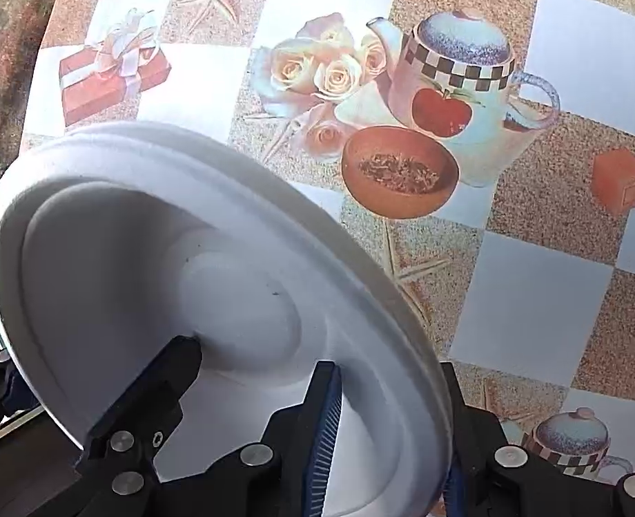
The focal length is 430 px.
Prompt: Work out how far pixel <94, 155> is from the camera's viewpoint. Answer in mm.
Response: 72

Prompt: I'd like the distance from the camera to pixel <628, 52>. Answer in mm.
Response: 122

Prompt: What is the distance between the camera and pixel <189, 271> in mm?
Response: 126

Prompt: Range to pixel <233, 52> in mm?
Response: 173

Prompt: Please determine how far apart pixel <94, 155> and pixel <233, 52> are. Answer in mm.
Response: 124

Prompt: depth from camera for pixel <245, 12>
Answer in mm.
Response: 168

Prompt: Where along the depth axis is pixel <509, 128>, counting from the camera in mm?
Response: 144

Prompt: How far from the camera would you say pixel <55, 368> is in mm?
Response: 116

